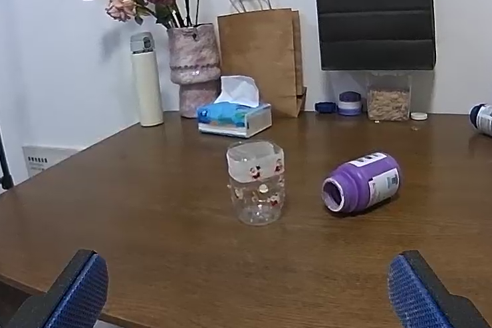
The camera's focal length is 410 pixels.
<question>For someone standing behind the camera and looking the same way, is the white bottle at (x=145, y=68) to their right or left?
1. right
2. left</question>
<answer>2</answer>
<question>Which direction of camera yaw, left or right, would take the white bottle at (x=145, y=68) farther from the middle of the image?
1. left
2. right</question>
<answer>2</answer>
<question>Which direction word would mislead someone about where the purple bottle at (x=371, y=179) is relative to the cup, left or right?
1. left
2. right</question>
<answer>1</answer>
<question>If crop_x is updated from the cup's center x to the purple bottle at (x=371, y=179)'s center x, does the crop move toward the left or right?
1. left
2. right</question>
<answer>2</answer>
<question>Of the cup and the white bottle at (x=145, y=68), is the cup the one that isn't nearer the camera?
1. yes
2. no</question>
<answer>2</answer>
